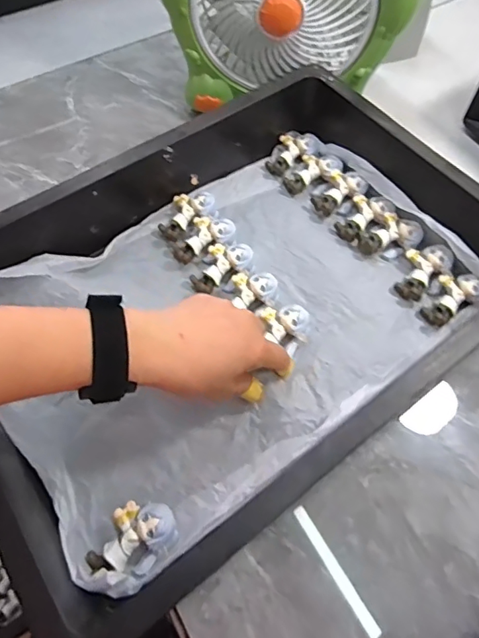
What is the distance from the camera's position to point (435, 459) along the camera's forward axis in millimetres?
418

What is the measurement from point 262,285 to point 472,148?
318 millimetres

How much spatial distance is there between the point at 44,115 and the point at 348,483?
0.527 meters

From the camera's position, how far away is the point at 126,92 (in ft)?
2.008

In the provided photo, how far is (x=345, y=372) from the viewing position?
1.423 feet

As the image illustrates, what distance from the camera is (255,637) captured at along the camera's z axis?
36.7 centimetres

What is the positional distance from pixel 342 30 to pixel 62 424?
449 mm

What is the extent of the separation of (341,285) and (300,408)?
0.127 meters

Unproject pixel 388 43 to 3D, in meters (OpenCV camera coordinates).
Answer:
(0.148, -0.275, 0.479)

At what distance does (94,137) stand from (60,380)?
0.376 m

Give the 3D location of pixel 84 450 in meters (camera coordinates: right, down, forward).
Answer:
(-0.123, 0.103, 0.408)

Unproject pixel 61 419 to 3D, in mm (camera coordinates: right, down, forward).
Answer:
(-147, 81, 421)

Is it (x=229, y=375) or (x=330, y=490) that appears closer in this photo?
(x=229, y=375)

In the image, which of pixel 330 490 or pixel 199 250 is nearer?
pixel 330 490

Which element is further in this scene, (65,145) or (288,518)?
(65,145)

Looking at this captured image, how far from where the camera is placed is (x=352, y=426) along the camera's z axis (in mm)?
338

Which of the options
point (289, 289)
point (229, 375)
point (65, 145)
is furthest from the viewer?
point (65, 145)

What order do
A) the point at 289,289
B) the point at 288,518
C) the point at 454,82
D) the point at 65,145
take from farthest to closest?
the point at 454,82 → the point at 65,145 → the point at 289,289 → the point at 288,518

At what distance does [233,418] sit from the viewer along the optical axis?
42.0cm

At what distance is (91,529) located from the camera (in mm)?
382

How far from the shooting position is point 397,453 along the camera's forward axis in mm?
421

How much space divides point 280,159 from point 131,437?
0.317 meters

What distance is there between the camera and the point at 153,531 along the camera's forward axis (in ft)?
1.184
